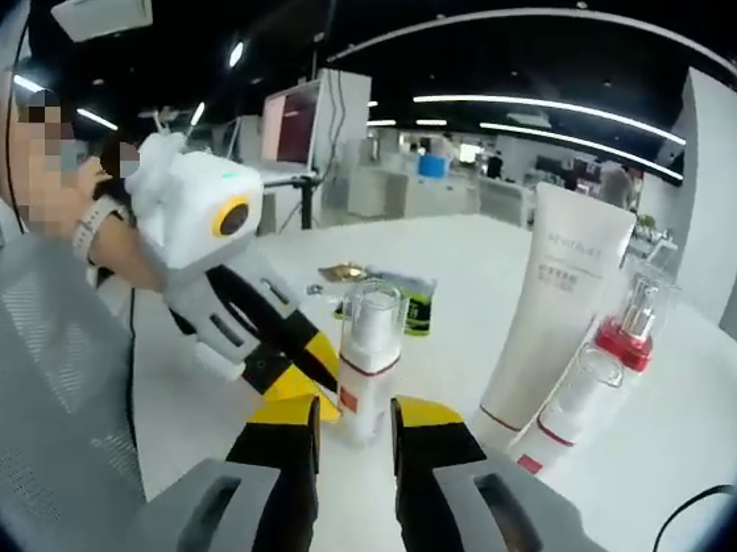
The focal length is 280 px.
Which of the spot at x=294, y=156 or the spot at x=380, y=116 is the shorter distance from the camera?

spot at x=294, y=156

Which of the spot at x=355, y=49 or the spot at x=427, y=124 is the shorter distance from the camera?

spot at x=355, y=49

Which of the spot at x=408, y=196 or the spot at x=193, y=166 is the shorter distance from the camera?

spot at x=193, y=166

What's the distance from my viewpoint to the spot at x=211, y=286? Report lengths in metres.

0.16

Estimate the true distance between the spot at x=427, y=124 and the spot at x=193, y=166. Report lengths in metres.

5.50

